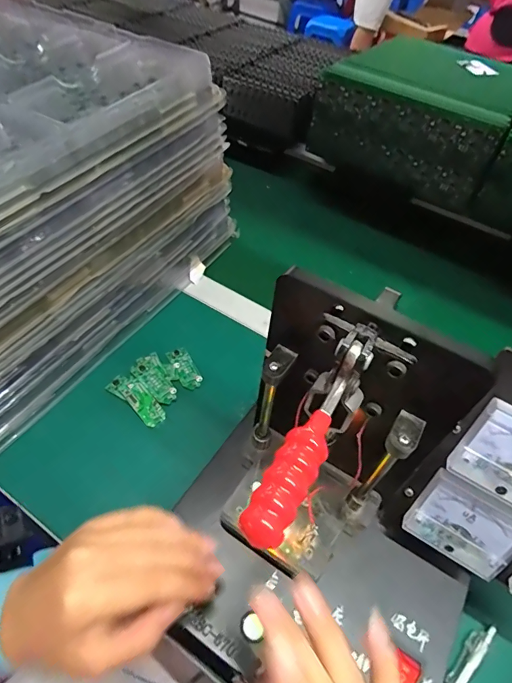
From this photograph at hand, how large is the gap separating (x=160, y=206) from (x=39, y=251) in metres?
0.15

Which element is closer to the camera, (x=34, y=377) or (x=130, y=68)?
(x=34, y=377)

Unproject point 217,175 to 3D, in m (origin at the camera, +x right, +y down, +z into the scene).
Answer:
(-0.049, -0.212, 0.535)

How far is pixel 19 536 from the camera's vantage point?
1.010 ft

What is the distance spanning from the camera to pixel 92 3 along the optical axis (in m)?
1.09

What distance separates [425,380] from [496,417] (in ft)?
0.21

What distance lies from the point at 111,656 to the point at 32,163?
0.34m

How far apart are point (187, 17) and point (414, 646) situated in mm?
1267

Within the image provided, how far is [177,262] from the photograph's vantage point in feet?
1.78

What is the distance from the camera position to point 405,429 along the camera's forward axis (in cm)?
24.2

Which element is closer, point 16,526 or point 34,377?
point 16,526

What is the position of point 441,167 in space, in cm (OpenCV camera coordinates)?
(30.1, -28.1, 67.6)

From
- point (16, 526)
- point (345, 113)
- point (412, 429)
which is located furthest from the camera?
point (345, 113)

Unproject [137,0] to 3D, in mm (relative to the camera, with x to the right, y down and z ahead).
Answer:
(-320, -923, 1131)

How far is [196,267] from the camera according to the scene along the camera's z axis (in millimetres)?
573

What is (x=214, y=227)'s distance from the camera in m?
0.59

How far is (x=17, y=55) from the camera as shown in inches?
18.63

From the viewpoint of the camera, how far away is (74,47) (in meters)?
0.49

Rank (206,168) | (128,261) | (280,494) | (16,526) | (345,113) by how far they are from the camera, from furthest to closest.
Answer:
(345,113) → (206,168) → (128,261) → (16,526) → (280,494)

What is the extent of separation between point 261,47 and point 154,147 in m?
0.68

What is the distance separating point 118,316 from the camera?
0.48m

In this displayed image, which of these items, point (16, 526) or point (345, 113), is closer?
point (16, 526)

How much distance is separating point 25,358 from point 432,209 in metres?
0.66
